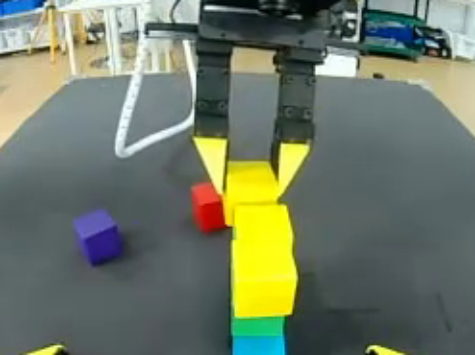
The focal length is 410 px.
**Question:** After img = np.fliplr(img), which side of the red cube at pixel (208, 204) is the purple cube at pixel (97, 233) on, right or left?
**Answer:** right

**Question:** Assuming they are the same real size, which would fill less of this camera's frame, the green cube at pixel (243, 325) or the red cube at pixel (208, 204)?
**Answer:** the red cube

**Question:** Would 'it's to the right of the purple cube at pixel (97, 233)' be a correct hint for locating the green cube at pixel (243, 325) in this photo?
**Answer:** yes

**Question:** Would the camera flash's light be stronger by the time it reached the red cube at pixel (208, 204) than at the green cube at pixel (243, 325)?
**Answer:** no

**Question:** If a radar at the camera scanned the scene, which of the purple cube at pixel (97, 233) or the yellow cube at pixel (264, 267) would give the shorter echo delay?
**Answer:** the yellow cube

